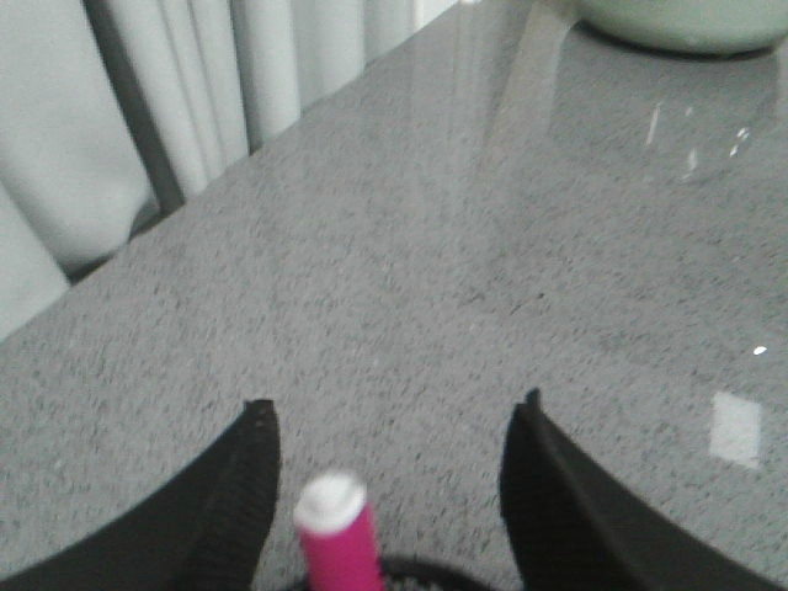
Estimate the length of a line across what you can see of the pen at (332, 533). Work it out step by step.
Real size ≈ 1.6 cm
Opposite edges: (299, 538), (375, 528)
Apparent size = √((375 - 299)² + (538 - 528)²) = 77 px
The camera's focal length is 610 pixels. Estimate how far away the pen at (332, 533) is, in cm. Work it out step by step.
Depth = focal length · real size / apparent size = 610 · 1.6 / 77 = 12.7 cm
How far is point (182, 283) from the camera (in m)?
0.366
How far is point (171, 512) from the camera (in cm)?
7.4
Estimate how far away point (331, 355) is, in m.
0.322
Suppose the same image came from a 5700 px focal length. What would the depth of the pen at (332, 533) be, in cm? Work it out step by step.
Depth = focal length · real size / apparent size = 5700 · 1.6 / 77 = 118.4 cm
